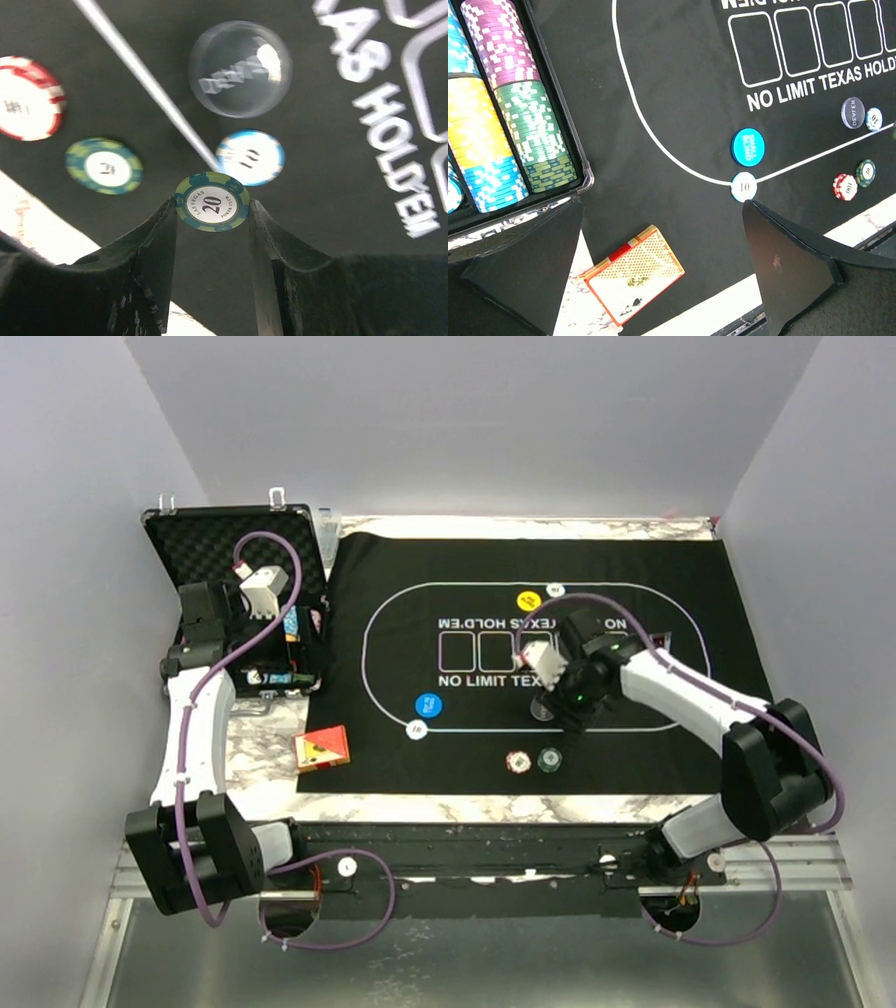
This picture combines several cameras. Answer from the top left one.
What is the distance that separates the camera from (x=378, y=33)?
0.14m

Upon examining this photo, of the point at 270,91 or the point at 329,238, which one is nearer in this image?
the point at 270,91

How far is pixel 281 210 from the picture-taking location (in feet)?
0.67

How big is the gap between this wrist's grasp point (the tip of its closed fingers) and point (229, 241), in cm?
8.2

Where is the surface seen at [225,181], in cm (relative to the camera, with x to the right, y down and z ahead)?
(-0.1, 0.6, 13.4)

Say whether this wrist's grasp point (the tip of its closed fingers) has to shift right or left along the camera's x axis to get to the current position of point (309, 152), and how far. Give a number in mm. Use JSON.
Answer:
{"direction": "right", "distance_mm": 60}

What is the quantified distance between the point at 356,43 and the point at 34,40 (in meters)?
0.17

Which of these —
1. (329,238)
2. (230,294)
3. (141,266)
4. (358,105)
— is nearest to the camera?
(141,266)

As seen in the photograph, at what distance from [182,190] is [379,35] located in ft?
0.43

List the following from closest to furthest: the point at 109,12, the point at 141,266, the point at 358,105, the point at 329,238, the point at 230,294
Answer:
the point at 141,266 → the point at 109,12 → the point at 358,105 → the point at 329,238 → the point at 230,294

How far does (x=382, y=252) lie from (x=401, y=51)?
0.17 m

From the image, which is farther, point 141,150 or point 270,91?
point 141,150

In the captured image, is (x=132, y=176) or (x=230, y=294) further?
(x=230, y=294)

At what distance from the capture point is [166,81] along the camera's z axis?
0.15 meters

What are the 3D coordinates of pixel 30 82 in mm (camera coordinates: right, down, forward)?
(-103, -46, 143)

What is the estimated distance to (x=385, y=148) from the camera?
0.18m

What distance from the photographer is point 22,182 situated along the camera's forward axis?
187 mm

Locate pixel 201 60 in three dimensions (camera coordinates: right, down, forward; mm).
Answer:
(-13, -58, 145)

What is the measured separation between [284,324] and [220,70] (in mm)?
124

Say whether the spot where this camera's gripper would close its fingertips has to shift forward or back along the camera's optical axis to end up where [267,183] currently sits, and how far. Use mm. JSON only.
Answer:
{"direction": "forward", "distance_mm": 41}

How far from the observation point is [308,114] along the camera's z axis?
0.16 meters

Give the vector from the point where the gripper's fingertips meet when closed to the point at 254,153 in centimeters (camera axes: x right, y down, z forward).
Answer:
(2.4, -3.0, 2.6)

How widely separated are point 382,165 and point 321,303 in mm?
172

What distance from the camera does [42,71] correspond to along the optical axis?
0.479ft

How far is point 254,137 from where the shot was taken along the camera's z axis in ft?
0.56

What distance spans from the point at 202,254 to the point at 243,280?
50 mm

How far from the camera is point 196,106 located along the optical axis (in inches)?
6.30
